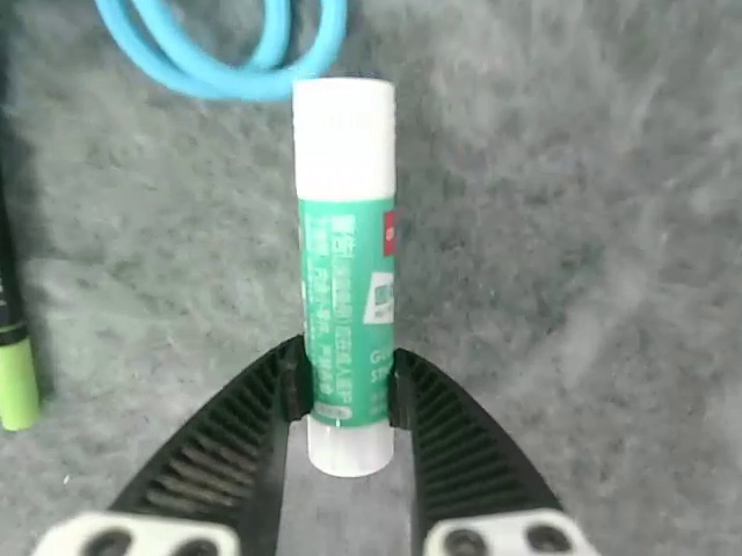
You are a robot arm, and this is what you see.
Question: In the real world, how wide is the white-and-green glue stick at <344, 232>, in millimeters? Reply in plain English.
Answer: From the image, the width of the white-and-green glue stick at <344, 232> is estimated at 20 mm.

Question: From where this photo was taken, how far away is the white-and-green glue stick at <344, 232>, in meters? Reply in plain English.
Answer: Seen from the camera, the white-and-green glue stick at <344, 232> lies at a depth of 0.105 m.

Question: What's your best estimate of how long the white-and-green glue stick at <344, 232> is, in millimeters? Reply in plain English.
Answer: A ruler laid along the white-and-green glue stick at <344, 232> would read about 89 mm.

